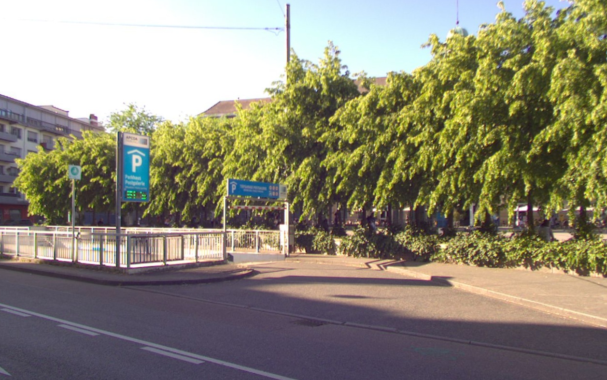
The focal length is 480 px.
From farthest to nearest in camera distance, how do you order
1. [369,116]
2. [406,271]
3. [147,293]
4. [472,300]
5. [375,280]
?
[369,116] > [406,271] > [375,280] > [147,293] > [472,300]

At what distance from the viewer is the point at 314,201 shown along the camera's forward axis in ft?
65.4

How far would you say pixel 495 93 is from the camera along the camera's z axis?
568 inches

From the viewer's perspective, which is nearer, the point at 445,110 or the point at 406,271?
the point at 406,271

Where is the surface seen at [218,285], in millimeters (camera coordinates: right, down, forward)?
(-2100, 2286, 11608)

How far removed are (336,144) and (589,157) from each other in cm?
884

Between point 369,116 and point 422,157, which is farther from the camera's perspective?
point 369,116

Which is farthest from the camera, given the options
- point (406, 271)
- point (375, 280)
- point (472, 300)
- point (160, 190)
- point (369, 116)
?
point (160, 190)

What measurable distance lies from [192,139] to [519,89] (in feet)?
61.3

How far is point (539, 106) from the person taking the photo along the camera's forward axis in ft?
45.5

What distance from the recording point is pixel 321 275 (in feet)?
45.0

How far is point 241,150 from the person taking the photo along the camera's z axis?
2190 cm

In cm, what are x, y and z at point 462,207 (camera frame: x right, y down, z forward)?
(586, 65, 1892)

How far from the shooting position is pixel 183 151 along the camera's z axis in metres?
26.8

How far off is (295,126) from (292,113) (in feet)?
1.82

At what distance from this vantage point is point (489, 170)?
14.8 m

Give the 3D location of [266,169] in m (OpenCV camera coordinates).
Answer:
(-1.63, -0.87, 21.17)

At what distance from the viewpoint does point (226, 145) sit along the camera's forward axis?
25115 millimetres

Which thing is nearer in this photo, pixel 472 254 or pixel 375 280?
pixel 375 280

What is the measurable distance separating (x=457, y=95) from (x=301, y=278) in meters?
6.57

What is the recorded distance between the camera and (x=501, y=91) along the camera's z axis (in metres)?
14.1

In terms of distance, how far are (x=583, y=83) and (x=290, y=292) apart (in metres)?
8.35

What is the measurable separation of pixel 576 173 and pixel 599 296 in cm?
386
